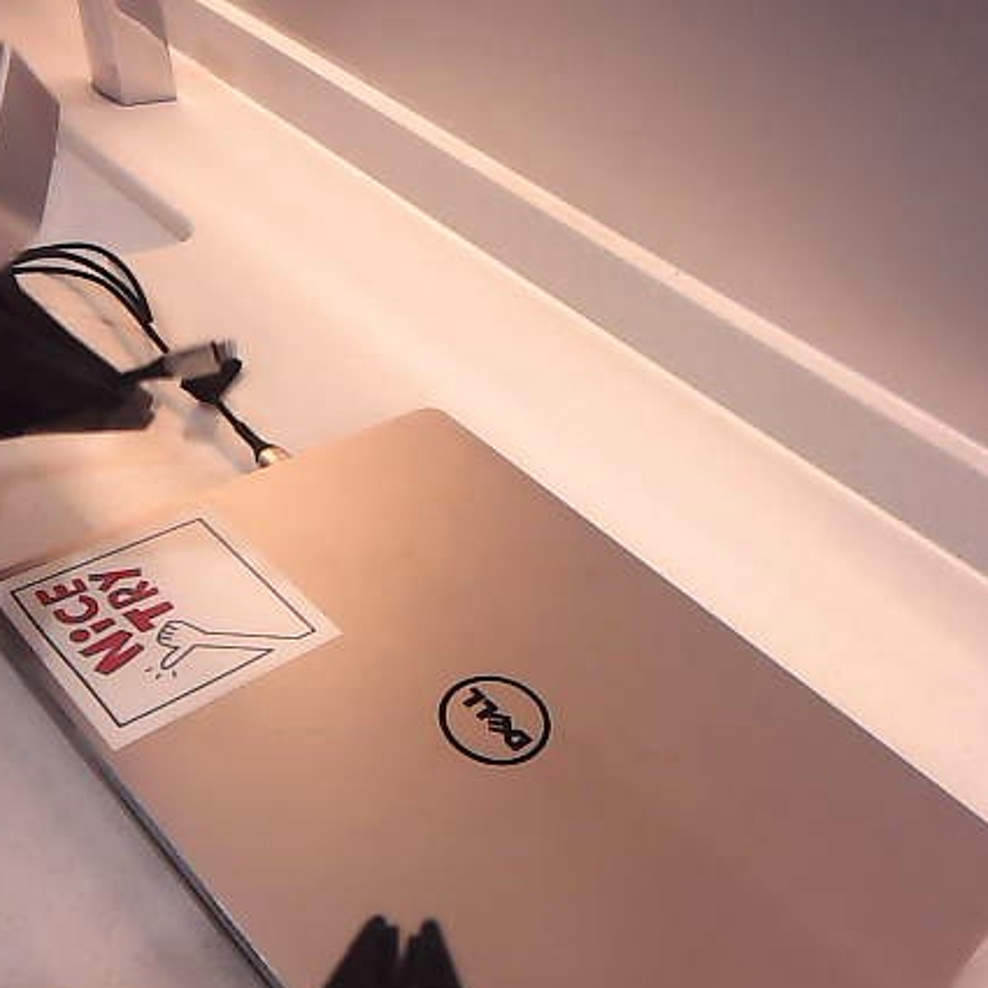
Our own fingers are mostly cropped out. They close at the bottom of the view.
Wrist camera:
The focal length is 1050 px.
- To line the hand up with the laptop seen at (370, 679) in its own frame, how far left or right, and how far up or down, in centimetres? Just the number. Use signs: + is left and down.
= +4.5, +15.5
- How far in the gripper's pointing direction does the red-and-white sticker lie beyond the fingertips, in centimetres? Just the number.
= 24.6
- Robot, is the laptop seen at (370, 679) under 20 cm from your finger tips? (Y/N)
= N
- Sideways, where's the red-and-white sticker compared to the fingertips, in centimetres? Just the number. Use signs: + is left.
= +12.4
